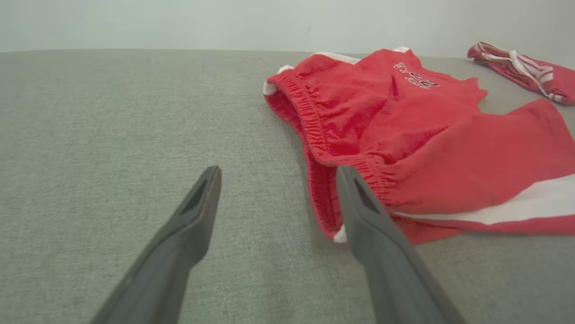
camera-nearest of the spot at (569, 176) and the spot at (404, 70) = spot at (569, 176)
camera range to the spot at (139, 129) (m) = 0.240
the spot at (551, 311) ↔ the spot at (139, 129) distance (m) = 0.328
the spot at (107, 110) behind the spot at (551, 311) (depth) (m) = 0.074
